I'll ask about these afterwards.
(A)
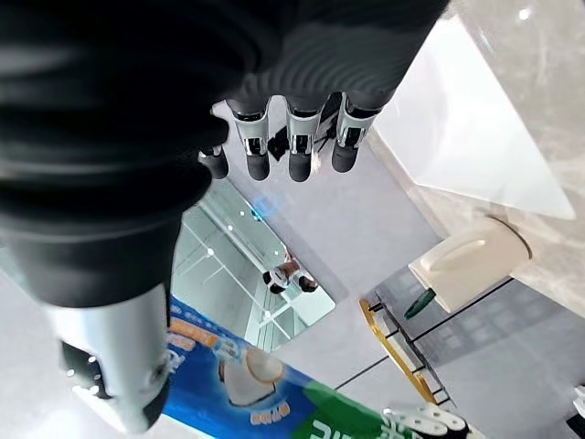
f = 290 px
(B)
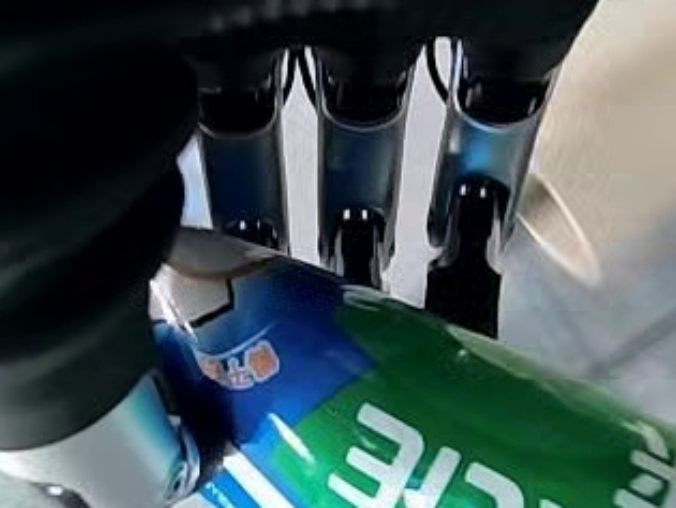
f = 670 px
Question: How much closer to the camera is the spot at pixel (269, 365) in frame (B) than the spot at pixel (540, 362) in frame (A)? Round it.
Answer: 25 inches

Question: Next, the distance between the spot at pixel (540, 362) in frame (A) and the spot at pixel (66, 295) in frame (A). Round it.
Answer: about 41 inches

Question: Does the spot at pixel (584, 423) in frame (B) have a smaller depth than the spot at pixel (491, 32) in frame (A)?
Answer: yes

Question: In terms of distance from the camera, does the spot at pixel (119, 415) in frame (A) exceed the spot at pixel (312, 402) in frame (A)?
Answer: no

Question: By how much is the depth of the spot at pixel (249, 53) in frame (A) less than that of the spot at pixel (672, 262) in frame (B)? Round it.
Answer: 21 inches

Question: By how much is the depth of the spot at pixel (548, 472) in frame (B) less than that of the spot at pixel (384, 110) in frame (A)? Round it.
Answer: 16 inches

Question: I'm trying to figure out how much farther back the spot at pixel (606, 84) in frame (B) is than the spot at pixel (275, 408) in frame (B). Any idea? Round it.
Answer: about 6 inches

